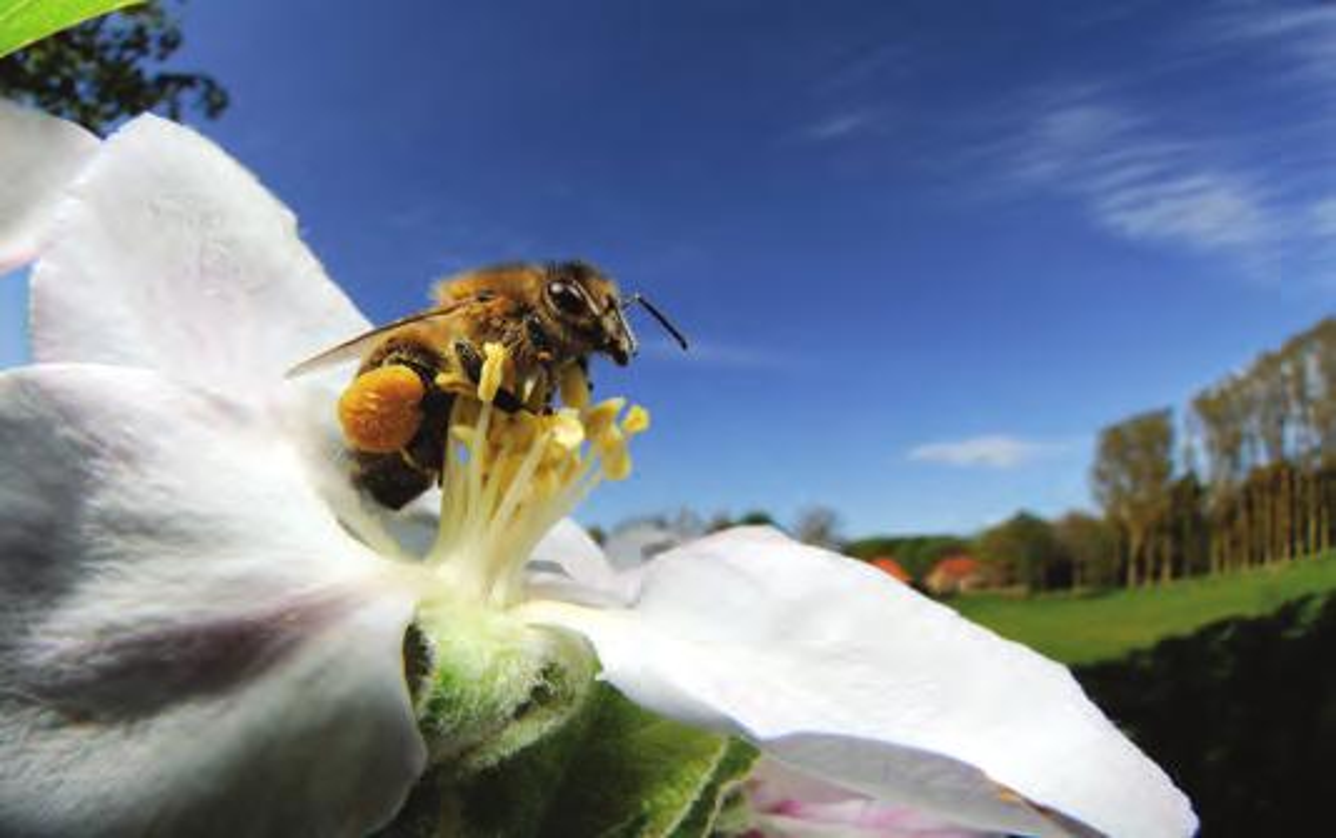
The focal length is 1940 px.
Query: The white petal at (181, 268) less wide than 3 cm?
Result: yes
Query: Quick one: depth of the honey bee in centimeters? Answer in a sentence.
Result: The honey bee lies at roughly 7.3 cm from the camera.
